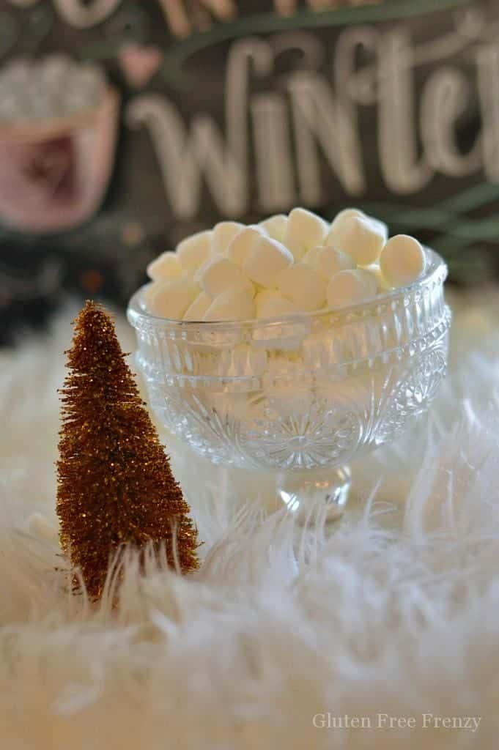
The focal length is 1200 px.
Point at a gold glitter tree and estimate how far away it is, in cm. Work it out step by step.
Position in the image: (113, 462)
Edge pixels: (86, 305), (100, 595)
Size in pixels = √((100 − 86)² + (595 − 305)²) = 290 px
Physical size ≈ 8.4 cm
Depth = focal length × physical size ÷ size in pixels = 1200 × 8.4 ÷ 290 = 34.8 cm
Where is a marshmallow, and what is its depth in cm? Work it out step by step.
Position in the image: (360, 216)
Edge pixels: (336, 214), (387, 226)
Size in pixels = √((387 − 336)² + (226 − 214)²) = 52 px
Physical size ≈ 1.7 cm
Depth = focal length × physical size ÷ size in pixels = 1200 × 1.7 ÷ 52 = 39.2 cm
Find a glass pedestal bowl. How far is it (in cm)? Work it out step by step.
Position in the image: (299, 384)
Edge pixels: (152, 407), (445, 362)
Size in pixels = √((445 − 152)² + (407 − 362)²) = 296 px
Physical size ≈ 8.9 cm
Depth = focal length × physical size ÷ size in pixels = 1200 × 8.9 ÷ 296 = 36.1 cm
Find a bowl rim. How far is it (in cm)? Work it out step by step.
Position in the image: (295, 318)
Edge pixels: (133, 327), (442, 284)
Size in pixels = √((442 − 133)² + (327 − 284)²) = 312 px
Physical size ≈ 9.3 cm
Depth = focal length × physical size ÷ size in pixels = 1200 × 9.3 ÷ 312 = 35.8 cm
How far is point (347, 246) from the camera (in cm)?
36.5
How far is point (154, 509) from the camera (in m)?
0.348
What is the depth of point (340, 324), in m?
0.350
